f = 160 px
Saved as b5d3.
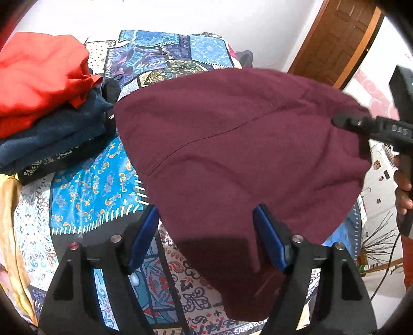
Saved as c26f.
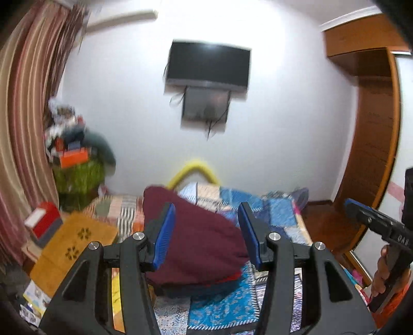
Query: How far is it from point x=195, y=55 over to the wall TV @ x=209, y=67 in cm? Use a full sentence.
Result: Point x=195, y=55 and the wall TV @ x=209, y=67 sit about 17.1 centimeters from each other.
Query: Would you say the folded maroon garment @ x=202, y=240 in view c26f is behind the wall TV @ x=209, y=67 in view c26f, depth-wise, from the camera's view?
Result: no
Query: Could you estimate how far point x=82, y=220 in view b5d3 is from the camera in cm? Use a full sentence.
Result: From the look of it, point x=82, y=220 in view b5d3 is 19.5 centimeters from the camera.
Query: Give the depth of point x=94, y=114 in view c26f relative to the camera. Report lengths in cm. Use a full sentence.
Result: Point x=94, y=114 in view c26f lies at roughly 124.8 centimeters from the camera.
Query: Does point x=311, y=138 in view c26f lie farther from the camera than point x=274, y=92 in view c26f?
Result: yes
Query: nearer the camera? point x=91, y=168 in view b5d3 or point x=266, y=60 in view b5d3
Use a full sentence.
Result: Between point x=91, y=168 in view b5d3 and point x=266, y=60 in view b5d3, the one more in the foreground is point x=91, y=168 in view b5d3.
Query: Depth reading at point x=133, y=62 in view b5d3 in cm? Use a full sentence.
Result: The estimated depth of point x=133, y=62 in view b5d3 from the camera is 33.2 centimeters.
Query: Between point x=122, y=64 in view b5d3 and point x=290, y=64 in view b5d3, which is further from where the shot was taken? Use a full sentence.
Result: Of point x=290, y=64 in view b5d3 and point x=122, y=64 in view b5d3, the one sitting further away is point x=290, y=64 in view b5d3.
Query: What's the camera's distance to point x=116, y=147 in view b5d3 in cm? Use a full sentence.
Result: The distance between the lens and point x=116, y=147 in view b5d3 is 24.0 centimeters.
